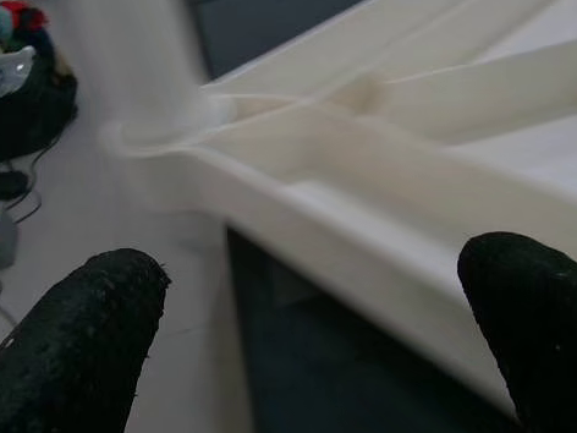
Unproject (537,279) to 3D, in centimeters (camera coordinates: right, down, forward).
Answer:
(3.9, 1.0, 7.8)

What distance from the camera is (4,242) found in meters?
1.103

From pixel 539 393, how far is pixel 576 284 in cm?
1.8

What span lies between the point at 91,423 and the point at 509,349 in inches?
2.62

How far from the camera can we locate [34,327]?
69 millimetres

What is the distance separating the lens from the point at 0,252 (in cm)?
108.1

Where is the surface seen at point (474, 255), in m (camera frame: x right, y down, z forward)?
(0.036, 0.007, 0.095)

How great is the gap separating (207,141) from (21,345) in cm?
14.2

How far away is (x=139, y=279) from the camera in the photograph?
0.091m

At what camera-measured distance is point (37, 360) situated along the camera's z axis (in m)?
0.063

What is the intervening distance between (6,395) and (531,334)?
74 mm

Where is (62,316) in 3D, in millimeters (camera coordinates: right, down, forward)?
(-33, 14, 71)

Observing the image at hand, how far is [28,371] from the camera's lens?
0.061 metres

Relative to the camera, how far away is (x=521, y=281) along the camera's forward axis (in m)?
0.080

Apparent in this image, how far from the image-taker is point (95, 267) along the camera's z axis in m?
0.087

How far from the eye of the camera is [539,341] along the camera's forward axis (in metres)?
0.076
